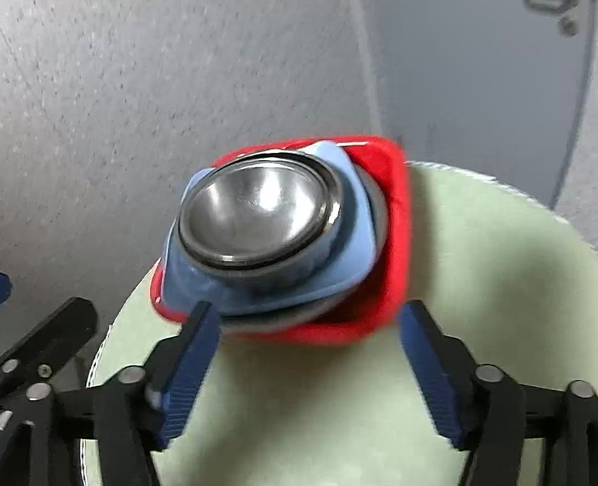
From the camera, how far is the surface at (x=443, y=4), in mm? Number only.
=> 804
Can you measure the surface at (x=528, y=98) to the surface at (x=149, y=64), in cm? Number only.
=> 116.2
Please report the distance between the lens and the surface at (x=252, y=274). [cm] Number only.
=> 24.1
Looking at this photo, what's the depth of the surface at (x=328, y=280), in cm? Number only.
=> 24.0
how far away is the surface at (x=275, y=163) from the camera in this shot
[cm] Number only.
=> 30.9
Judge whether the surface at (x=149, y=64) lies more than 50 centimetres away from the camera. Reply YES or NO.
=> YES
